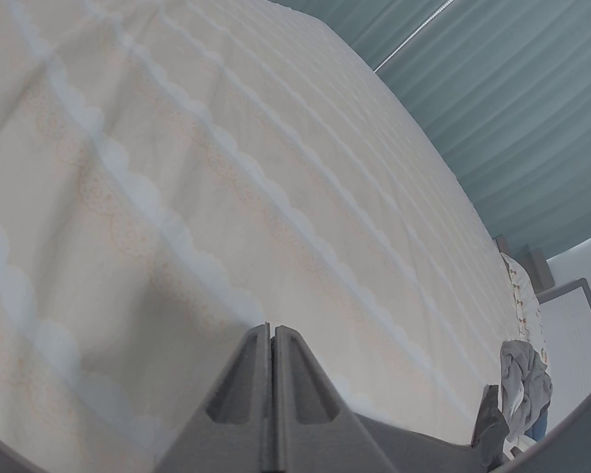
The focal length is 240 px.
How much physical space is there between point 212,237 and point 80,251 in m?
0.068

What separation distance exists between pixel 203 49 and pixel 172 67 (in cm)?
6.5

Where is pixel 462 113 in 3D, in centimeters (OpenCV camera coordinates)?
(88.5, -60.6, 100.8)

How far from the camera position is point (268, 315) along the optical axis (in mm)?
134

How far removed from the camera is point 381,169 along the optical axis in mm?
333

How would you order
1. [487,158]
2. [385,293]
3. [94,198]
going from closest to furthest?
1. [94,198]
2. [385,293]
3. [487,158]

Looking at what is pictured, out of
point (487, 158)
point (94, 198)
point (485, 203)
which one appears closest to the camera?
point (94, 198)

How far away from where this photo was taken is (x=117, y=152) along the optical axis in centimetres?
10.6

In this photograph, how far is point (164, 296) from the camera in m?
0.102

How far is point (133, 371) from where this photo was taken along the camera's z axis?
3.20 inches

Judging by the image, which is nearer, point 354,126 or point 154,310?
point 154,310

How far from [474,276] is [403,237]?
0.361 metres

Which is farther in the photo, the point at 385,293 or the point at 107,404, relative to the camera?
the point at 385,293

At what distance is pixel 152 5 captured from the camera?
17.0 cm

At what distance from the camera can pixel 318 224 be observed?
0.193 m

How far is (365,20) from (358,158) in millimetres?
1220

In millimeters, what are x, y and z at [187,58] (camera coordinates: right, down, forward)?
(-99, -165, 171)

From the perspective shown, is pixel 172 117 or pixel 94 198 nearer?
pixel 94 198

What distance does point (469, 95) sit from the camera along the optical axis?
93.7 centimetres

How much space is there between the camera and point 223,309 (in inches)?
4.68

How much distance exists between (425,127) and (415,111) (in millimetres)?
103

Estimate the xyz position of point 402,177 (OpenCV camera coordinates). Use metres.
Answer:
(0.184, -0.097, 0.384)

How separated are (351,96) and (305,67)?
0.121 meters
